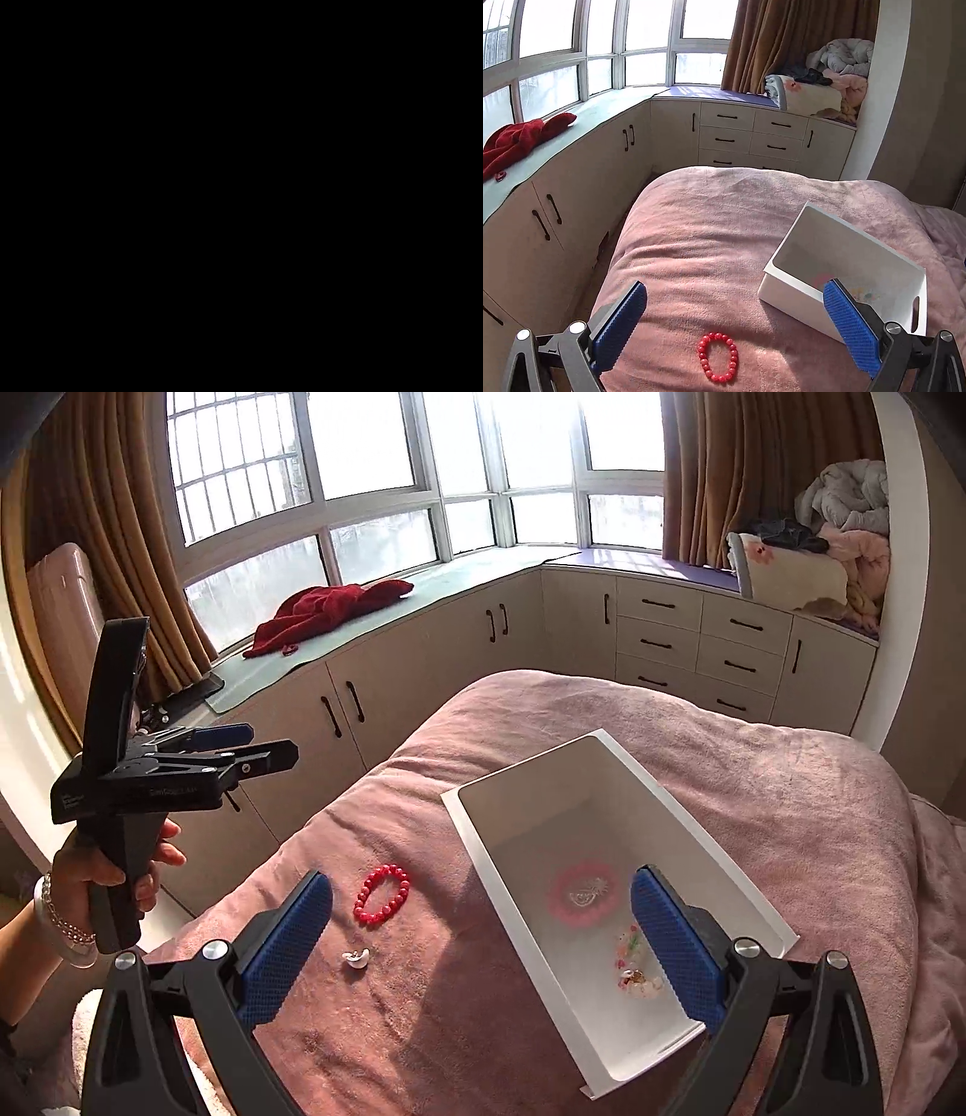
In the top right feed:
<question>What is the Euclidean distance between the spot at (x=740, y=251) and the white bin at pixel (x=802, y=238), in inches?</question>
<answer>5.0 inches</answer>
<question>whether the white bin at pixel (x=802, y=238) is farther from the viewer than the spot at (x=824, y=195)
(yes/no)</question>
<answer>no</answer>
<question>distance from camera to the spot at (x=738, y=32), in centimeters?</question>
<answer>143.4 centimeters</answer>
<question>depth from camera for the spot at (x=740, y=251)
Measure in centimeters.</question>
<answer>40.4 centimeters</answer>
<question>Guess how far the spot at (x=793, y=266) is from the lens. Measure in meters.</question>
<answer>0.384 meters</answer>
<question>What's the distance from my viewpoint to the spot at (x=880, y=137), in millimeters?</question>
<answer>1041 millimeters</answer>
